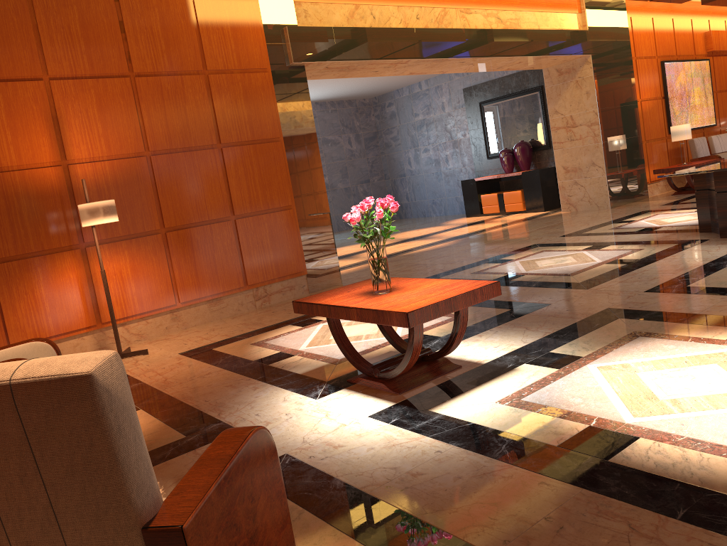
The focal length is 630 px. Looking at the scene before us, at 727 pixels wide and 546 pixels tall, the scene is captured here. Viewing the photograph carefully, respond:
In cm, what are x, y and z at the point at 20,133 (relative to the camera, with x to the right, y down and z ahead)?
(-314, -105, 575)

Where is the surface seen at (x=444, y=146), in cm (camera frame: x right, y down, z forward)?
(204, -255, 1578)

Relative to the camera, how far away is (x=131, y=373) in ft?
16.9

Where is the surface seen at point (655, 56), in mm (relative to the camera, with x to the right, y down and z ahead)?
(5796, -3790, 12481)

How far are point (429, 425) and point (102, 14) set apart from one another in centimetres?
530

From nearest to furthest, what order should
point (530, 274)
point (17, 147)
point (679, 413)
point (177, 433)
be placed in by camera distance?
point (679, 413) < point (177, 433) < point (17, 147) < point (530, 274)

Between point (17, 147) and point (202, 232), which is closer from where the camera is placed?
point (17, 147)

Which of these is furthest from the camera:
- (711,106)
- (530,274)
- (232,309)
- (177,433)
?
(711,106)

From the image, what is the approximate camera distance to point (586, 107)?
11324 mm

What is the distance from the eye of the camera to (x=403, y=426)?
314 centimetres

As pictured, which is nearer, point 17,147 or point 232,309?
point 17,147

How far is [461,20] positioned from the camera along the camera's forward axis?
9259mm

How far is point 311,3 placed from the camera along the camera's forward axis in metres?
7.71

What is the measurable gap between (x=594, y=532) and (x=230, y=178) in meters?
5.68

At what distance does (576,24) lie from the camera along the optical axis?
36.0 feet

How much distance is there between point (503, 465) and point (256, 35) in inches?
235

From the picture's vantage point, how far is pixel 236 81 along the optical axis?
7.05 meters

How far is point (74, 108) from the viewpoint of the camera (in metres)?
6.03

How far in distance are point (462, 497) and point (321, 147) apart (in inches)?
582

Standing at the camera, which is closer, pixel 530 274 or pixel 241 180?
pixel 530 274

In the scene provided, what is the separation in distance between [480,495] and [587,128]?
10.2 m

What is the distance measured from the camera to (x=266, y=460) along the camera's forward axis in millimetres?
1812

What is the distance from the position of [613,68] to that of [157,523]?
11.9m
